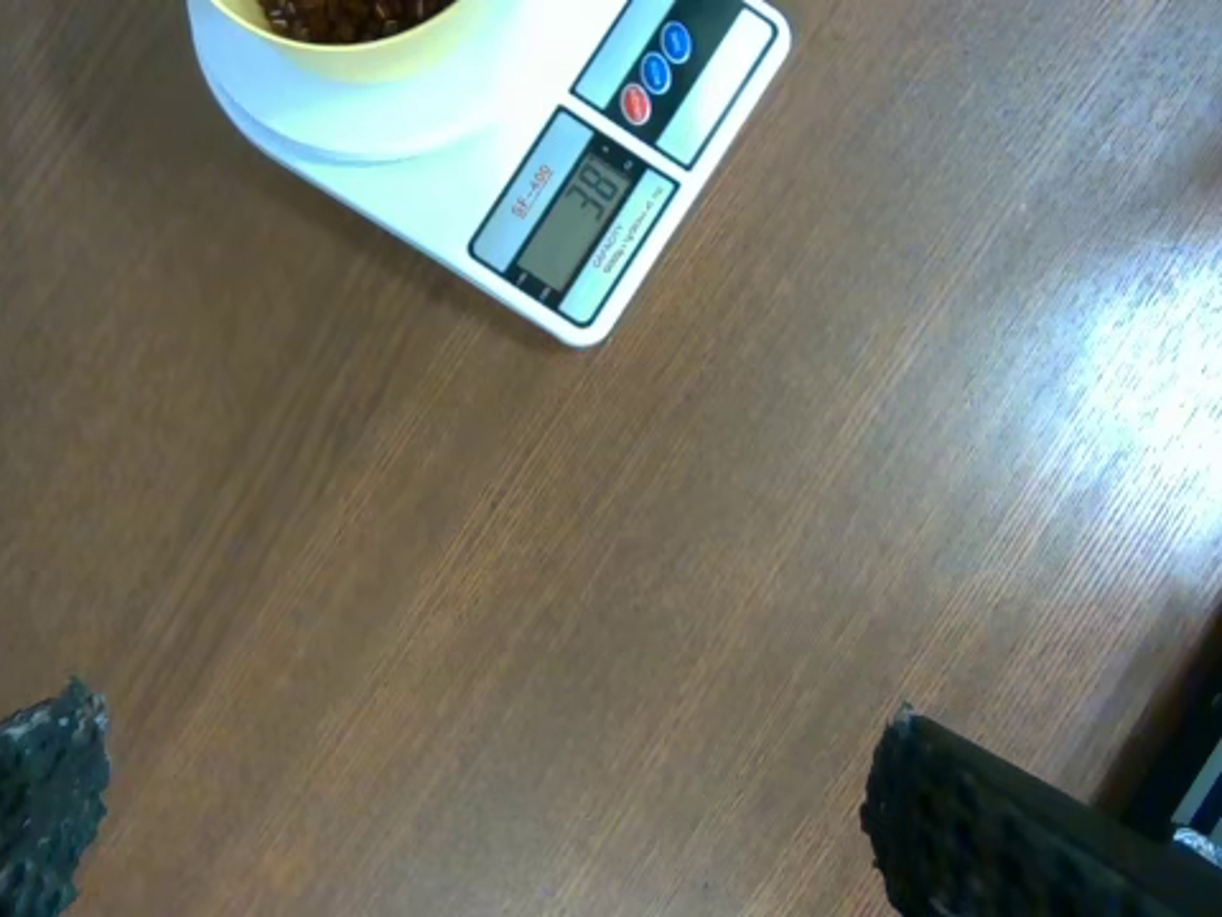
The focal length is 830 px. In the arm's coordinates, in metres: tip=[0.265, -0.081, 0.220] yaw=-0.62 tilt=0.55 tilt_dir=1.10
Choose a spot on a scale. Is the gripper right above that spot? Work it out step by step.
Scale: pixel (530, 161)
Where the gripper would land: (552, 595)
Error right in the picture ≈ -0.008 m
Error up in the picture ≈ 0.165 m
Picture right, in the arm's axes = (cos(yaw), sin(yaw)) = (cos(-0.62), sin(-0.62)) = (0.814, -0.581)
Picture up, in the arm's axes = (-sin(yaw), cos(yaw)) = (0.581, 0.814)
Move = error right × picture right + error up × picture up = -0.008 × (0.814, -0.581) + 0.165 × (0.581, 0.814) = (0.089, 0.139) m
Target = tip + move = (0.265, -0.081) + (0.089, 0.139) = (0.354, 0.058) m
Distance to move = √(0.089² + 0.139²) = 0.165 m
Lined up (within 0.02 m)? 0.165 ≥ 0.02, so no
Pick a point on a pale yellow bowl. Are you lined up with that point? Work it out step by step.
Pale yellow bowl: pixel (388, 59)
Where the gripper would land: (552, 595)
Error right in the picture ≈ -0.053 m
Error up in the picture ≈ 0.183 m
Picture right, in the arm's axes = (cos(yaw), sin(yaw)) = (cos(-0.62), sin(-0.62)) = (0.814, -0.581)
Picture up, in the arm's axes = (-sin(yaw), cos(yaw)) = (0.581, 0.814)
Move = error right × picture right + error up × picture up = -0.053 × (0.814, -0.581) + 0.183 × (0.581, 0.814) = (0.063, 0.180) m
Target = tip + move = (0.265, -0.081) + (0.063, 0.180) = (0.328, 0.099) m
Distance to move = √(0.063² + 0.180²) = 0.191 m
Lined up (within 0.02 m)? 0.191 ≥ 0.02, so no
